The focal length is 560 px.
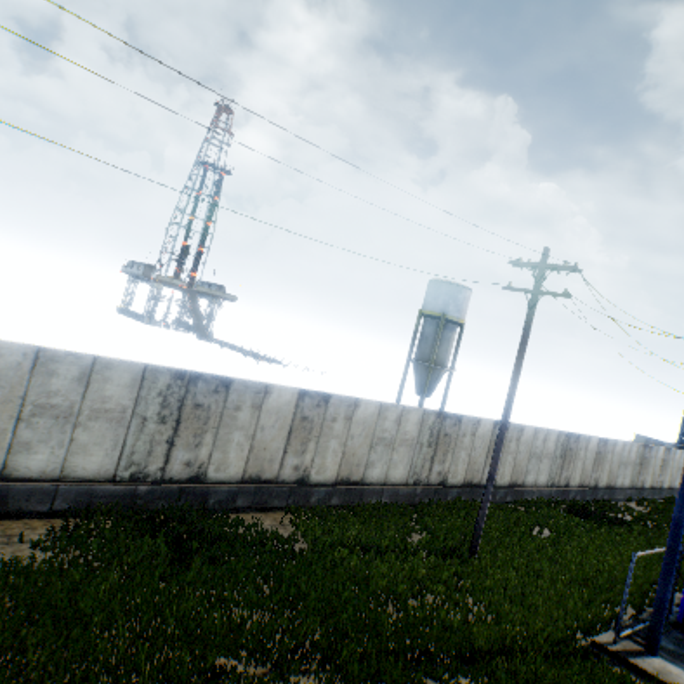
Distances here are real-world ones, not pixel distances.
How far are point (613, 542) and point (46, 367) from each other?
2220 centimetres

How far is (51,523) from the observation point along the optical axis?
13.0 metres

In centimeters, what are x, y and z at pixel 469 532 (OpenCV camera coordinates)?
(444, 655, 1965)

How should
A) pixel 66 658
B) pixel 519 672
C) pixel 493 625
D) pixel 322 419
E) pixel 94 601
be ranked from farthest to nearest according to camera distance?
pixel 322 419, pixel 493 625, pixel 519 672, pixel 94 601, pixel 66 658

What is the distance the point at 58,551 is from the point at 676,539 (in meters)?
14.0

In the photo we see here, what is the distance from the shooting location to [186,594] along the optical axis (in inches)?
426

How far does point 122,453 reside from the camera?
13992mm

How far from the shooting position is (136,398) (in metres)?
13.9

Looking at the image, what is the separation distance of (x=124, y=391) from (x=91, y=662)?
21.4 ft

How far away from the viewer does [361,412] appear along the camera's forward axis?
19.1 m

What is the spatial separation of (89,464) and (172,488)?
2330 mm

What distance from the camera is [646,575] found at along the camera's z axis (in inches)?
789

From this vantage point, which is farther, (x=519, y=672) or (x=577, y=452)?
(x=577, y=452)

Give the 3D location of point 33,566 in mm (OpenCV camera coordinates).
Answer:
(-5682, 4145, 10816)

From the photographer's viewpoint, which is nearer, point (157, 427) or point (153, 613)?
point (153, 613)

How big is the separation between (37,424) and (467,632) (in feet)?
34.1

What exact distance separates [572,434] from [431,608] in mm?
19538

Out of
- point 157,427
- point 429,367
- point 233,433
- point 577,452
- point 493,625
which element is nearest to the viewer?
point 493,625

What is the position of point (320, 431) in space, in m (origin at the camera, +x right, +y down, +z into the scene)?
(-0.66, 2.84, 18.03)

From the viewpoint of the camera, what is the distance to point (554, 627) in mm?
13786

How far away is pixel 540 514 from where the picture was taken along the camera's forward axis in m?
25.2

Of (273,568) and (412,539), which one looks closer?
(273,568)

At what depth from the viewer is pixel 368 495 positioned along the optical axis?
65.6 feet
